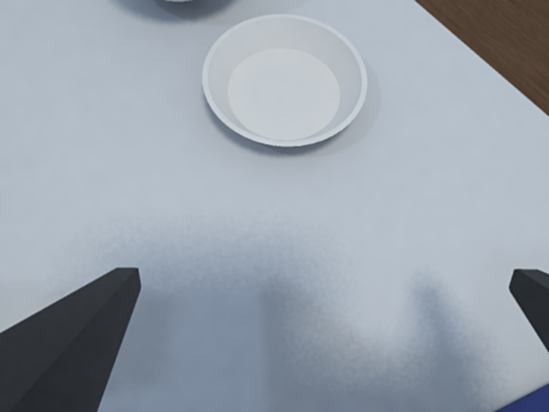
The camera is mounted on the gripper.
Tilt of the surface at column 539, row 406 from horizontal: 0°
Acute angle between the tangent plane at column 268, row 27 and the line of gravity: 33°
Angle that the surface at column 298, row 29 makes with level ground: 57°
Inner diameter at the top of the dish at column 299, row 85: 5.8 cm
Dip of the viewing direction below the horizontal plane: 67°
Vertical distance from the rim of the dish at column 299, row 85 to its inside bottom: 1.0 cm
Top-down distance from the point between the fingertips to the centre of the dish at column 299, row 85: 8.4 cm
